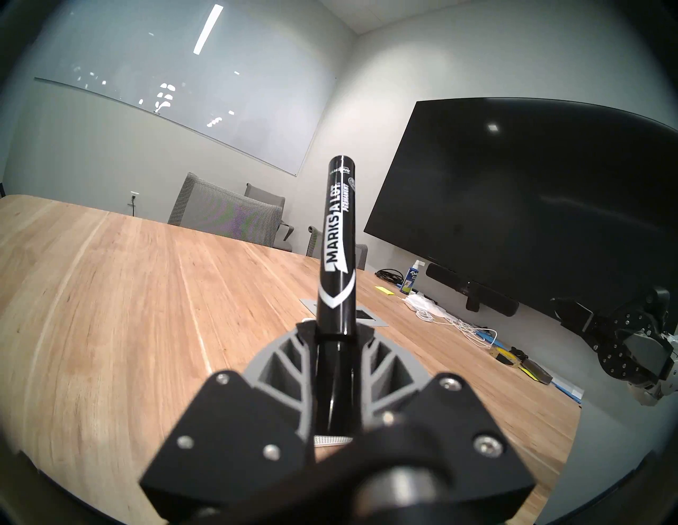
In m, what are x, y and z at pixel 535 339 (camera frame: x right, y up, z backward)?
(0.855, -0.342, -0.999)

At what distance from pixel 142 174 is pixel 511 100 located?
2717 mm

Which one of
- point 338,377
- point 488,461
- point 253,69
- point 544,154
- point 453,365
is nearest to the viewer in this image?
point 488,461

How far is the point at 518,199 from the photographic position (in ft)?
3.50

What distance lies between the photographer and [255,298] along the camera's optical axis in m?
0.55

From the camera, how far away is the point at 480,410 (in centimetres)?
6.4

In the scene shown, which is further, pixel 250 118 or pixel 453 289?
pixel 250 118

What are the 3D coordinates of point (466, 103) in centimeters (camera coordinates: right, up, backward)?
(73.3, 89.8, -133.8)

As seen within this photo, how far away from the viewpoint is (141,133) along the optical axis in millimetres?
1887

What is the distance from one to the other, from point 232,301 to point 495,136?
140.7 cm

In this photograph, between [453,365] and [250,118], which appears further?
[250,118]

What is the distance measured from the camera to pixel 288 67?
2.36 meters

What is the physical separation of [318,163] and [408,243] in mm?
1565

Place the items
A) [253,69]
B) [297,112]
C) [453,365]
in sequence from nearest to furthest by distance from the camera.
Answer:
[453,365]
[253,69]
[297,112]

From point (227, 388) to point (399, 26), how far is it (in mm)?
3097

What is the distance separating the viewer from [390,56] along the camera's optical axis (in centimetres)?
210.3

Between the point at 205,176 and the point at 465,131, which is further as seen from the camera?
the point at 205,176

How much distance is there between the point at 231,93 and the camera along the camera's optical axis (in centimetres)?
217.3

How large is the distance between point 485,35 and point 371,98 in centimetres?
104.0

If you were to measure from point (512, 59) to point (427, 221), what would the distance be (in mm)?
1172

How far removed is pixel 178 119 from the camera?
2.01 m

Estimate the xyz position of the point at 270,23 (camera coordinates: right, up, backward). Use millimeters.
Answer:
(-641, 2281, -2096)

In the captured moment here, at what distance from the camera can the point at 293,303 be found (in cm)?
61.4
